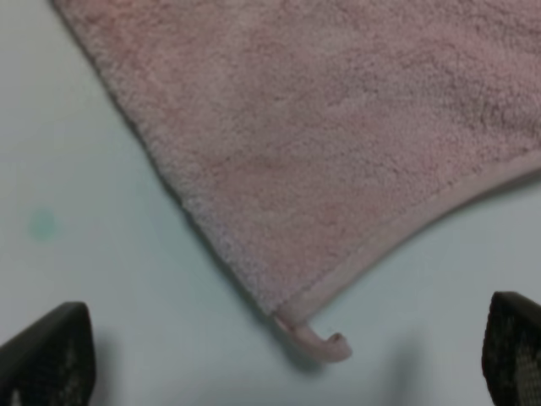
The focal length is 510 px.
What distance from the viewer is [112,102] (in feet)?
0.47

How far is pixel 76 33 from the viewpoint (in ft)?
0.44

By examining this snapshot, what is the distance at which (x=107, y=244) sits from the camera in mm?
148

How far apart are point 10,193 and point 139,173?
3.4cm

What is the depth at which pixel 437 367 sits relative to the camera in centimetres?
17.4

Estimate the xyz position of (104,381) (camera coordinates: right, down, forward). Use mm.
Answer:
(-50, 53, 154)

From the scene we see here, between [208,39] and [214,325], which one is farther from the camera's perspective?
[214,325]

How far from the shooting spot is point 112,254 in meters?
0.15

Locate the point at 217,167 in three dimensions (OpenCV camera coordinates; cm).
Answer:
(-1.5, -1.0, 13.7)

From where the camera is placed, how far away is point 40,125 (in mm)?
140

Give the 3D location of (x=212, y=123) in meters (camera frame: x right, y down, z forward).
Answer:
(-0.016, -0.022, 0.138)

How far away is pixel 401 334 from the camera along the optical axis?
170 millimetres

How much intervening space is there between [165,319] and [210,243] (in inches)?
1.21

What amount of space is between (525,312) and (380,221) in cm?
5.2

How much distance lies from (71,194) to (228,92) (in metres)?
0.05

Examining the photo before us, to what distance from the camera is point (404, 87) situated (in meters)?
0.15

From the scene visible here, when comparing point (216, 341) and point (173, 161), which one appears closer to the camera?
point (173, 161)

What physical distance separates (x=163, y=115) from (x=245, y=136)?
0.073ft

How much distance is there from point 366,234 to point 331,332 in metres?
0.04

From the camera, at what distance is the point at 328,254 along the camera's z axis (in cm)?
13.9

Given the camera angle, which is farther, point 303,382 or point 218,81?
point 303,382
